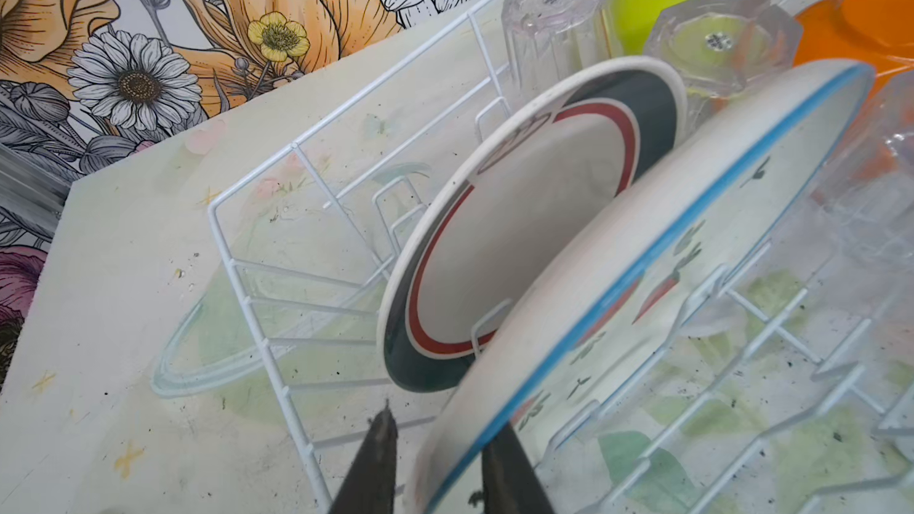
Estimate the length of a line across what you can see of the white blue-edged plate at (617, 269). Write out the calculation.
Physical size ~ 13.1 cm
Edges: (407, 513), (838, 60)
Apparent size = sqrt((838 - 407)**2 + (513 - 60)**2) = 625 px
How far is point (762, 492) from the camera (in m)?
0.20
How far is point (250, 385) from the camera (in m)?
0.31
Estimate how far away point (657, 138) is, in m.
0.18
